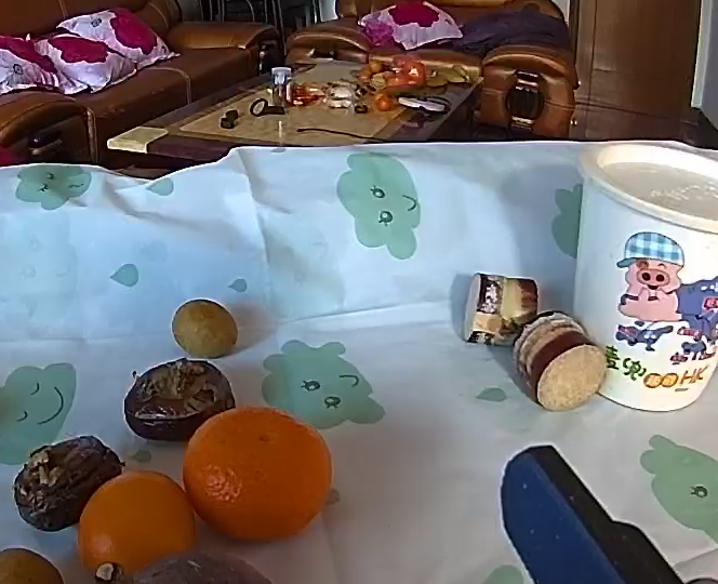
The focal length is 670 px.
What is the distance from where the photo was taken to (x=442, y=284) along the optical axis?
0.35m

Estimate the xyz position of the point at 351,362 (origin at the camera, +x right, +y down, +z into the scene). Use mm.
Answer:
(-3, 32, 305)

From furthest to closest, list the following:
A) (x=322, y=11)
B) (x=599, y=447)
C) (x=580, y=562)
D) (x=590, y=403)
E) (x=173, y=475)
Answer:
(x=322, y=11)
(x=590, y=403)
(x=599, y=447)
(x=173, y=475)
(x=580, y=562)

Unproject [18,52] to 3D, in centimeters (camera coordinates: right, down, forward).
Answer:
(-126.6, -91.8, 216.6)

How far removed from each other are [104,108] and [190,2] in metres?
2.20

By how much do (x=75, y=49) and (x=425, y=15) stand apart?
1925 millimetres

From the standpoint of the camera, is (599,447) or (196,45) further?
(196,45)

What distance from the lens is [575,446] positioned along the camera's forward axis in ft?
0.86

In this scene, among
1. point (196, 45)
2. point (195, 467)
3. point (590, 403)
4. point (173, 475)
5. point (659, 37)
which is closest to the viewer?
point (195, 467)

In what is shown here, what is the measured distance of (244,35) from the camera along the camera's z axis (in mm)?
3449

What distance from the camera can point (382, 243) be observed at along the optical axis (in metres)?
0.35

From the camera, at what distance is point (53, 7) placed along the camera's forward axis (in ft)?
8.84

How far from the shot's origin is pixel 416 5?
3512mm

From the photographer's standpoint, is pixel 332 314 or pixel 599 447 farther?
pixel 332 314

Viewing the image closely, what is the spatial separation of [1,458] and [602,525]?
0.23m

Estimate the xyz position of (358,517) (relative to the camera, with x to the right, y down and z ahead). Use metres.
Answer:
(0.002, 0.078, 0.222)

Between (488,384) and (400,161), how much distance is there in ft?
0.46

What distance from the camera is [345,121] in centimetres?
184.5

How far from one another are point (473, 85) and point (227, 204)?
2226mm

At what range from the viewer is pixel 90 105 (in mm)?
2228

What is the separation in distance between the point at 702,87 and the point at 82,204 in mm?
4567

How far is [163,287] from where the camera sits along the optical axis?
32.1 centimetres

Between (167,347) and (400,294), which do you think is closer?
(167,347)
